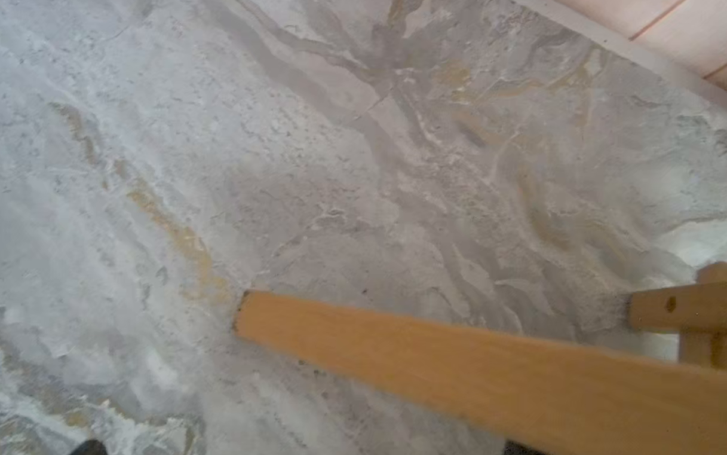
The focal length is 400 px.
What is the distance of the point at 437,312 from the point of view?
0.210 meters

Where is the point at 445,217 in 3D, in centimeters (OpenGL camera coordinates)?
(4.2, 0.5, -22.4)

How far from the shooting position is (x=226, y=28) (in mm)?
206

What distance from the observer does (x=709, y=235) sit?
0.282 meters

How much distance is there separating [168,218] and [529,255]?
0.626ft

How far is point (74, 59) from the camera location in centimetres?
17.6

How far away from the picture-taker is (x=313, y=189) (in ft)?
0.663

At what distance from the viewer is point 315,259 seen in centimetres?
19.5

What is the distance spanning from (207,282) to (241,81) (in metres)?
0.099

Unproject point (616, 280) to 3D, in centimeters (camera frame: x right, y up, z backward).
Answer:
(14.0, -2.8, -25.1)

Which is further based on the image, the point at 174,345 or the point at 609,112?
the point at 609,112

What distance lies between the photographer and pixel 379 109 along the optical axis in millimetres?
226

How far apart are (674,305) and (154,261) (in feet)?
0.808

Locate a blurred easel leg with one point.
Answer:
[427,361]

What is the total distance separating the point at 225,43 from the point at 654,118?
10.83 inches

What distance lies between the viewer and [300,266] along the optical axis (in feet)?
0.628

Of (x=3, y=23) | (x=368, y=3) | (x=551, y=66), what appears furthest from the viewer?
(x=551, y=66)

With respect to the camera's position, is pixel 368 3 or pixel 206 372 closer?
pixel 206 372
